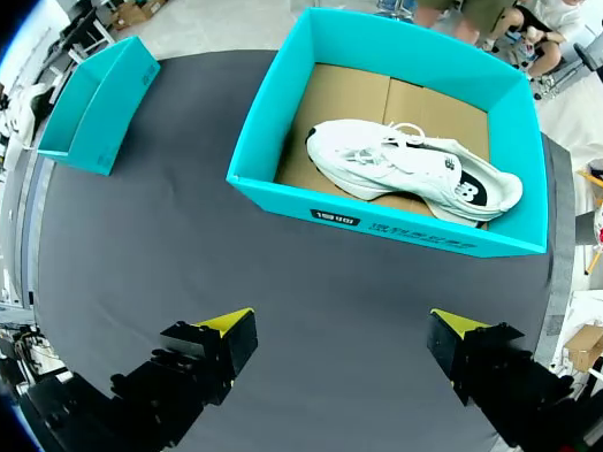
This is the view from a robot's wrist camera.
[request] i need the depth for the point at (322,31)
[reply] ~29.8cm
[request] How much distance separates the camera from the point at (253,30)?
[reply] ~36.4cm
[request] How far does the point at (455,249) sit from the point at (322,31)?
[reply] ~39.8cm
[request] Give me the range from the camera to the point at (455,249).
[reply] ~28.8cm
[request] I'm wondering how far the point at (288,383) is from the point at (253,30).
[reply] ~64.1cm
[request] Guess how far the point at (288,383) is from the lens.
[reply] ~32.3cm
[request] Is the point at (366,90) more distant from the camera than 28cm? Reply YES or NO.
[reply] YES
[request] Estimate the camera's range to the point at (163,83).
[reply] ~43.7cm
